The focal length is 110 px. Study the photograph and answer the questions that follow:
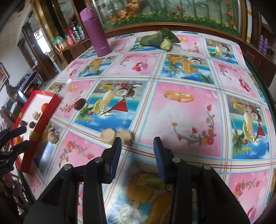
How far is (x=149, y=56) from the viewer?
0.285 metres

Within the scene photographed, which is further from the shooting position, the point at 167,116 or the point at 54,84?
the point at 54,84

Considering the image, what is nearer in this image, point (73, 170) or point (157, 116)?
point (73, 170)

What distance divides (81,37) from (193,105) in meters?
1.855

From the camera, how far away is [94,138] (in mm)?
164

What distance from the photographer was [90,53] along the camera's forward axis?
43.6 centimetres

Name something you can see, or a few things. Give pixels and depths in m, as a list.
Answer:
- tabletop (181,110): 0.160 m

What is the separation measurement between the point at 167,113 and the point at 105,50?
35.9 centimetres

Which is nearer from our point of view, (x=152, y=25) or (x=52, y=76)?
(x=152, y=25)

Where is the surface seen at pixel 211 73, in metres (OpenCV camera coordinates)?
(0.183, -0.099, 0.198)

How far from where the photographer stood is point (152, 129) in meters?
0.153

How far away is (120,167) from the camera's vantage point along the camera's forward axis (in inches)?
5.12

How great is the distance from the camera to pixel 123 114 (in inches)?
7.08

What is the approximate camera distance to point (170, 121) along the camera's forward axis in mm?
155

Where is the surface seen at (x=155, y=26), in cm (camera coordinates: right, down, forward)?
(19.5, -91.9, 82.8)

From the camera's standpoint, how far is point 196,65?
0.222 metres

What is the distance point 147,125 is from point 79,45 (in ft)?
5.313

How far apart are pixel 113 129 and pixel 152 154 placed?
7.3 cm
